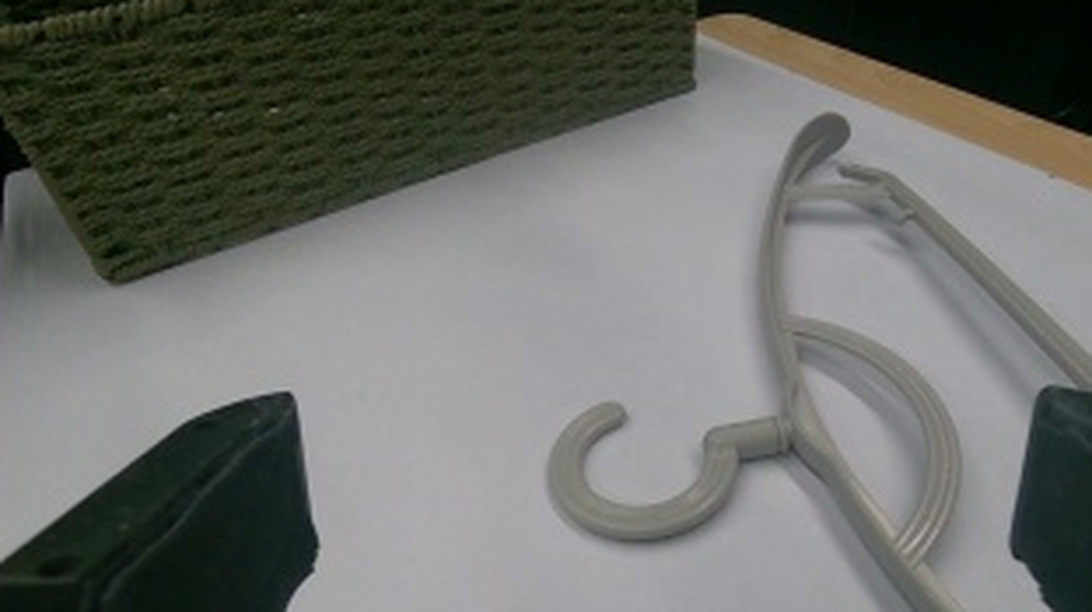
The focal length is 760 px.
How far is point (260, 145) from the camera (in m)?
0.384
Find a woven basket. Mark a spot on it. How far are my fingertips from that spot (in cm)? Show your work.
Where the fingertips would meet: pixel (653, 415), depth ≈ 11.2 cm
Woven basket: pixel (225, 99), depth ≈ 36.5 cm
Forward = object depth - fingertip depth = 36.5 - 11.2 = 25.3 cm
Right of the fingertips ≈ -18.6 cm
Down from the fingertips ≈ -13.7 cm
Total distance = √(forward² + right² + down²) = √(25.3² + (-18.6)² + (-13.7)²) = 34.3 cm
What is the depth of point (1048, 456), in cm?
8.2
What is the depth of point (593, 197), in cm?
41.3
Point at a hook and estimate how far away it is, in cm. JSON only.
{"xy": [750, 438], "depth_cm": 25.9}
